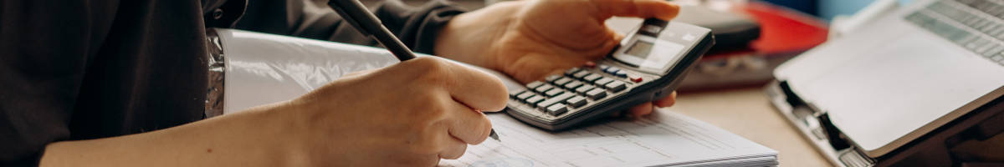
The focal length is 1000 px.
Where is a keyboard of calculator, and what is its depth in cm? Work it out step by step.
Pixel: (573, 90)
Opposite edges: (512, 99), (638, 76)
Apparent size = sqrt((638 - 512)^2 + (99 - 76)^2) = 128 px
True size: about 8.3 cm
Depth = focal length * true size / apparent size = 1000 * 8.3 / 128 = 64.8 cm
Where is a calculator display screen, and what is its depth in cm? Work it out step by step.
Pixel: (651, 54)
Opposite edges: (613, 55), (684, 48)
Apparent size = sqrt((684 - 613)^2 + (55 - 48)^2) = 71 px
True size: about 4.8 cm
Depth = focal length * true size / apparent size = 1000 * 4.8 / 71 = 67.6 cm
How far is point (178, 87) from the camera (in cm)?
53.5
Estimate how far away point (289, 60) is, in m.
0.630
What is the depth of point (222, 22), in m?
0.644
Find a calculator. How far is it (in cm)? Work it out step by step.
Pixel: (613, 77)
Opposite edges: (515, 117), (712, 35)
Apparent size = sqrt((712 - 515)^2 + (117 - 35)^2) = 213 px
True size: about 13.8 cm
Depth = focal length * true size / apparent size = 1000 * 13.8 / 213 = 64.8 cm
